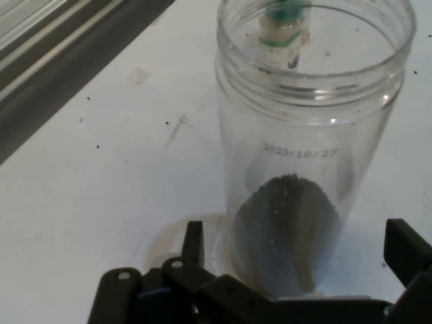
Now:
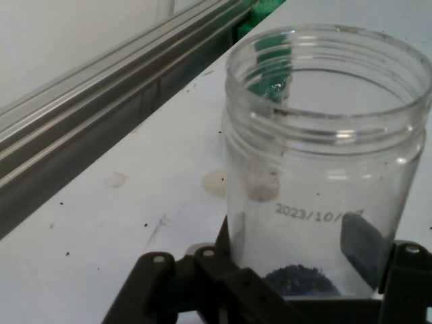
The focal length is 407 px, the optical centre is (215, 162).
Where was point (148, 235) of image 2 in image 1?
[168, 134]
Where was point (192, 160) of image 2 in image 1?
[212, 59]
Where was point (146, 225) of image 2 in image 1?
[167, 123]
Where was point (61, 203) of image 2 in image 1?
[88, 98]
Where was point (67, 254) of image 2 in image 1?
[97, 147]
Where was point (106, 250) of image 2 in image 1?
[131, 145]
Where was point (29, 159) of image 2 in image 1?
[52, 49]
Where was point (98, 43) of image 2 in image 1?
out of view
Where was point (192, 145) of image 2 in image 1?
[212, 41]
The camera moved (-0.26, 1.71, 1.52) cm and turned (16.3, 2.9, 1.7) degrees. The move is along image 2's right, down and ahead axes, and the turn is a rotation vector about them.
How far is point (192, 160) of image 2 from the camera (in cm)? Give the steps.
Match in image 1: (212, 59)
Lens distortion: small
Without the rotation = (212, 59) rotated by (-16.3, -2.9, -1.7) degrees = (190, 177)
Disparity in y = 177 - 160 = 17 px
Pixels from centre = 177 - 162 = 15 px
Depth = (focal length × move down - pixels from centre × move ahead) / disparity = (407 × 1.71 - 15 × 1.52) / 17 = (695.97 - 22.8) / 17 = 673.17 / 17 = 39.6 cm
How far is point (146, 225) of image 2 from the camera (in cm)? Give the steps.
Match in image 1: (167, 123)
Lens distortion: small
Without the rotation = (167, 123) rotated by (-16.3, -2.9, -1.7) degrees = (146, 242)
Disparity in y = 242 - 225 = 17 px
Pixels from centre = 242 - 162 = 80 px
Depth = (focal length × move down - pixels from centre × move ahead) / disparity = (407 × 1.71 - 80 × 1.52) / 17 = (695.97 - 121.6) / 17 = 574.37 / 17 = 33.8 cm
